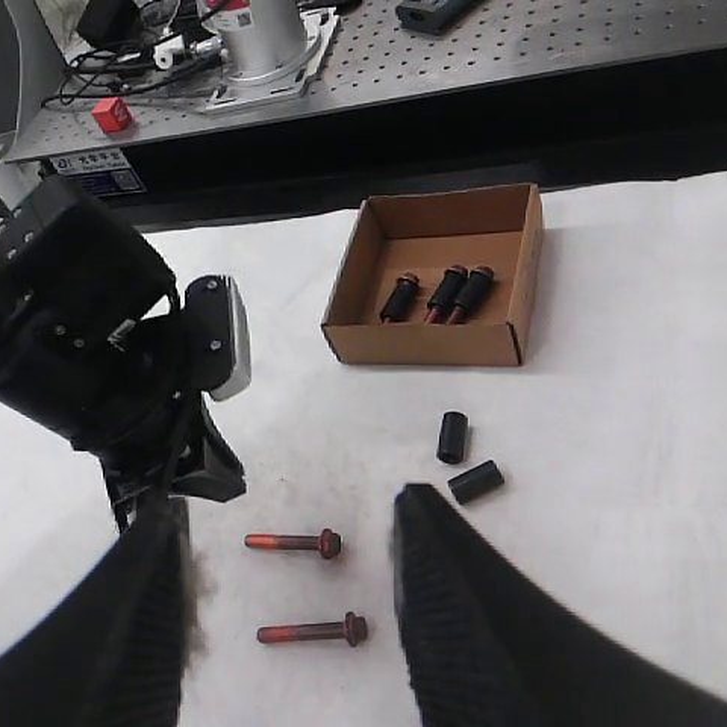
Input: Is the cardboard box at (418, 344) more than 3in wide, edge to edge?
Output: yes
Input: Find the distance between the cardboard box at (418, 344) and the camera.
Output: 56.2cm or so.
